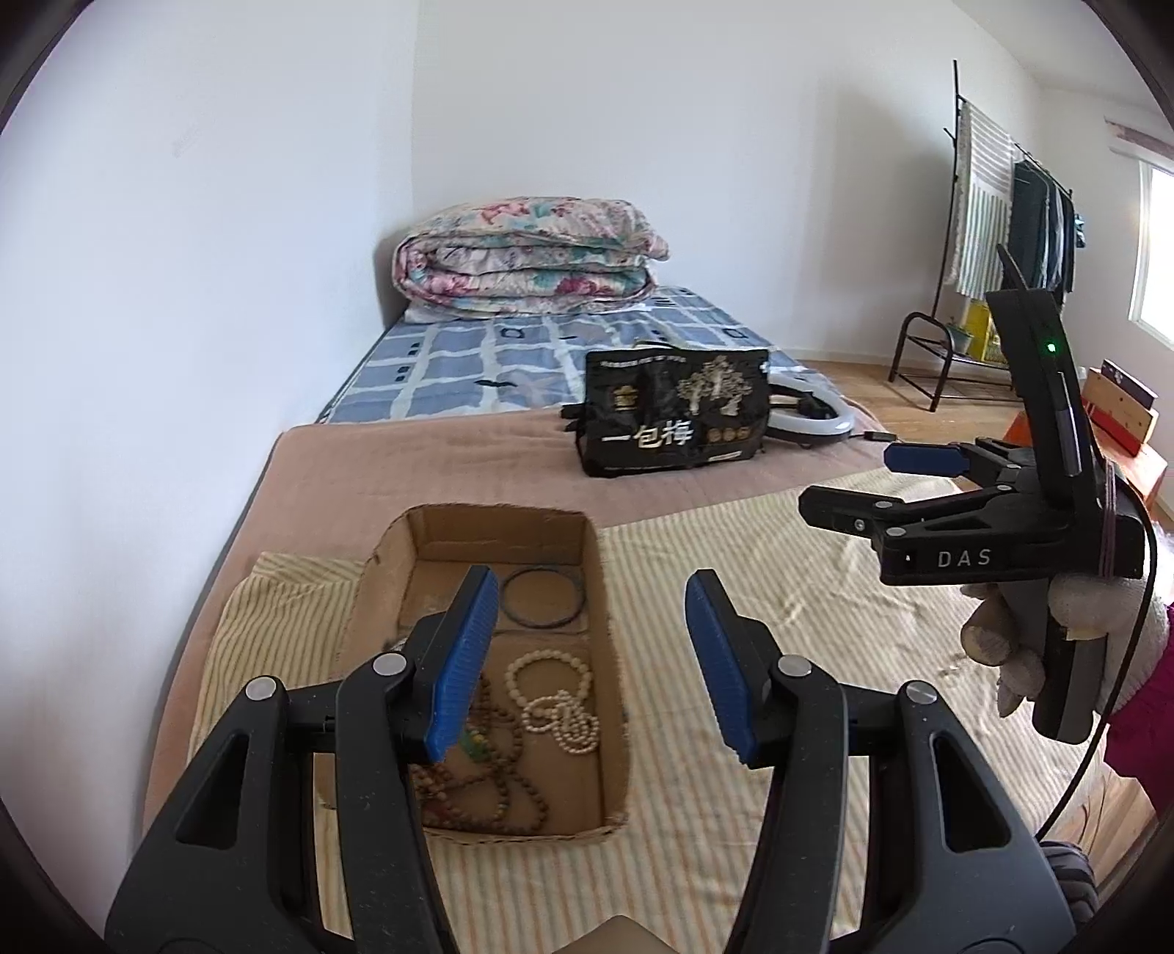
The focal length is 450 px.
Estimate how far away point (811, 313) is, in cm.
183.5
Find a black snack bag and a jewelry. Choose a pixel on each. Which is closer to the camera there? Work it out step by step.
Black snack bag: pixel (658, 409), depth ≈ 51.1 cm
Jewelry: pixel (560, 713), depth ≈ 27.5 cm
Comparison: 27.5 < 51.1
Answer: jewelry
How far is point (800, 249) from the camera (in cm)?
165.7
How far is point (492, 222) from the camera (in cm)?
100.9
